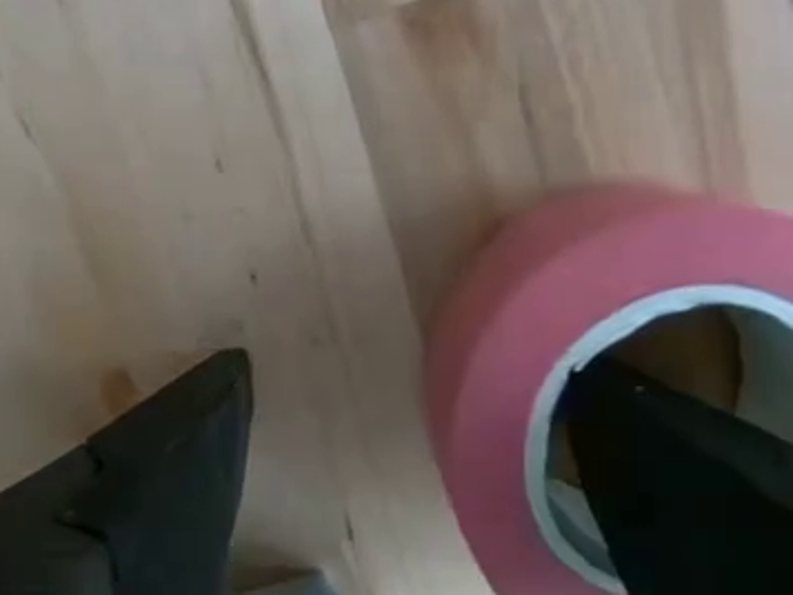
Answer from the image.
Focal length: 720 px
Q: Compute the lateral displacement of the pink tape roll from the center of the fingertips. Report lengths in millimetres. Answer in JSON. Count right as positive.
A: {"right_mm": 21}
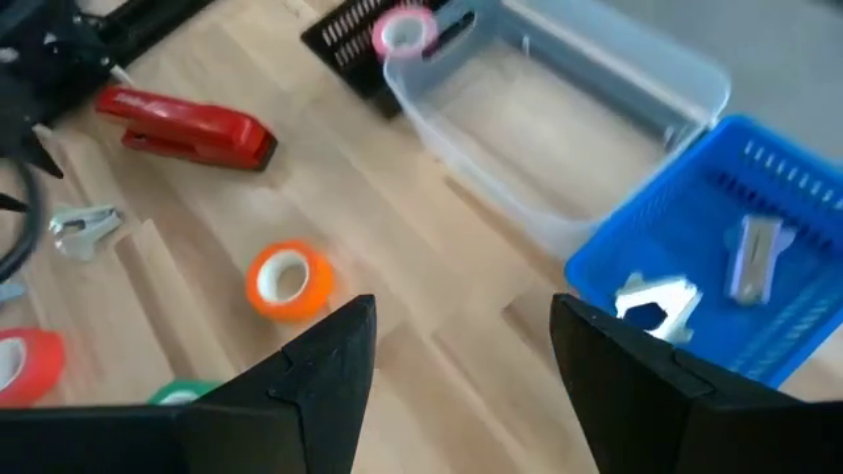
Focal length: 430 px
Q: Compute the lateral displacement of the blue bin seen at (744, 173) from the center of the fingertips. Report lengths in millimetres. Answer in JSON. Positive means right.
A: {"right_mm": 198}
